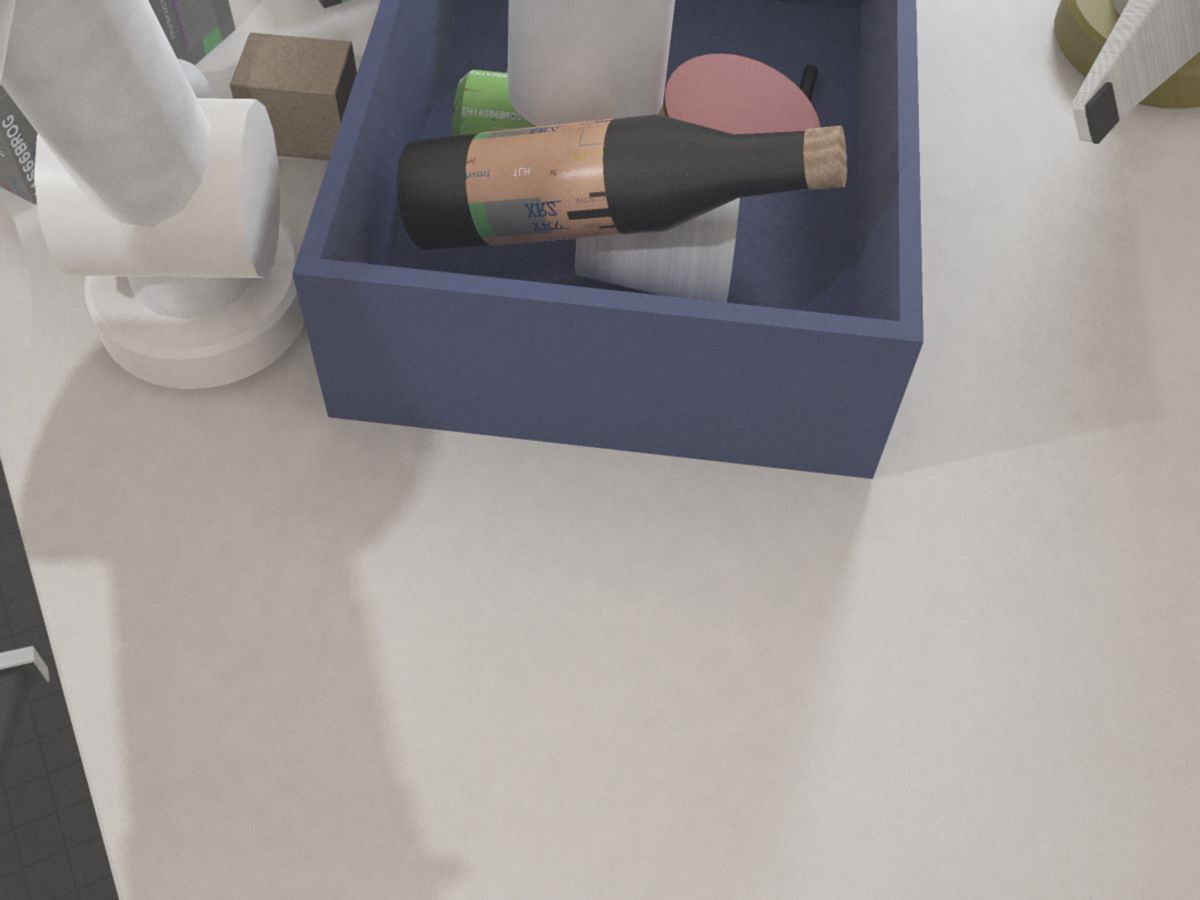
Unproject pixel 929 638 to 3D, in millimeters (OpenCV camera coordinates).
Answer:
(166, 95, 671)

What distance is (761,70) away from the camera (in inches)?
31.15

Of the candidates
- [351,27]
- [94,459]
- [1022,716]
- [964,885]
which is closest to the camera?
[964,885]

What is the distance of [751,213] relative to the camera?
0.825 m

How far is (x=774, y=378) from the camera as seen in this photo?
0.659 meters

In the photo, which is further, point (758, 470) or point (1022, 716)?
point (758, 470)

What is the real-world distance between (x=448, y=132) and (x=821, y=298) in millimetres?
264

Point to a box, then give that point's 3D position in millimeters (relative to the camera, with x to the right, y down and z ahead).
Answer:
(298, 89), at (-180, -216, 798)

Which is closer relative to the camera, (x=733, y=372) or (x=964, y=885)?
(x=964, y=885)

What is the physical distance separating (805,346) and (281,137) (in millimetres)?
383

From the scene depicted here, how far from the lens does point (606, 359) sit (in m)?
0.663

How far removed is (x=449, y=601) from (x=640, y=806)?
142 millimetres

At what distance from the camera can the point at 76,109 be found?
0.549 metres

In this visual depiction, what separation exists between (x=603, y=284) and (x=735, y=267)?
0.081 meters

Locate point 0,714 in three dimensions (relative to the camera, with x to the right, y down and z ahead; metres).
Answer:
(-0.199, 0.088, 0.444)

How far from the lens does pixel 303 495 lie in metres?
0.708

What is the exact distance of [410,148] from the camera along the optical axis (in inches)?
28.15

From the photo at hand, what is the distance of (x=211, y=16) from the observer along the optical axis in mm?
881
